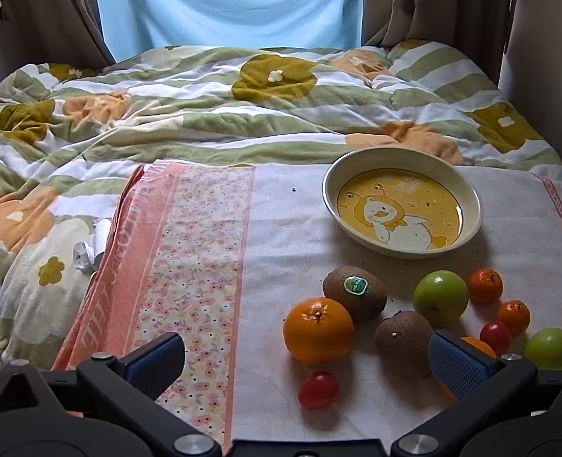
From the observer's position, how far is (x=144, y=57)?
1346 millimetres

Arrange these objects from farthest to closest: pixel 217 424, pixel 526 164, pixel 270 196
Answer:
1. pixel 526 164
2. pixel 270 196
3. pixel 217 424

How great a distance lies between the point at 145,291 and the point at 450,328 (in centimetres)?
32.6

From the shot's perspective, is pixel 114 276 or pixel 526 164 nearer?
pixel 114 276

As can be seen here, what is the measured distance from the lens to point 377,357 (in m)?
0.331

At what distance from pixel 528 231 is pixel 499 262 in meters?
0.086

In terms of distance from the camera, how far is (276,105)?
3.345ft

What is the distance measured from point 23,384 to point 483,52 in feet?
5.660

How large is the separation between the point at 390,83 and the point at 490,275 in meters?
0.881

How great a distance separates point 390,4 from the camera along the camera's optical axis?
1201 millimetres

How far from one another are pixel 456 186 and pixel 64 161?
0.985 m

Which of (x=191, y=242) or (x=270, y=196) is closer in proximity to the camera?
(x=191, y=242)

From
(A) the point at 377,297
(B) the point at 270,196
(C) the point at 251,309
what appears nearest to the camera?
(A) the point at 377,297

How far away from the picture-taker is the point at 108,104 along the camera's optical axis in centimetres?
106.9

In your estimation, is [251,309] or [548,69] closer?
[251,309]

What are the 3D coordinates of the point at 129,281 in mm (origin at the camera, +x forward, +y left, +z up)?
(409, 174, -58)

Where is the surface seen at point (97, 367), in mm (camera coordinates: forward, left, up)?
(90, 50, -37)

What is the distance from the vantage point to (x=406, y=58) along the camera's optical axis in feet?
3.990

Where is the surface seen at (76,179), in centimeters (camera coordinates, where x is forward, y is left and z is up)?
(89.5, 53.9, 13.2)

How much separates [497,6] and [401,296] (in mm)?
1439

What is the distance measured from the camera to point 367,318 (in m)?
0.341

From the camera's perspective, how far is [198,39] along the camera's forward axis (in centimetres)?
152.2

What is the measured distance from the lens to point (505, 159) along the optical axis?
0.839m
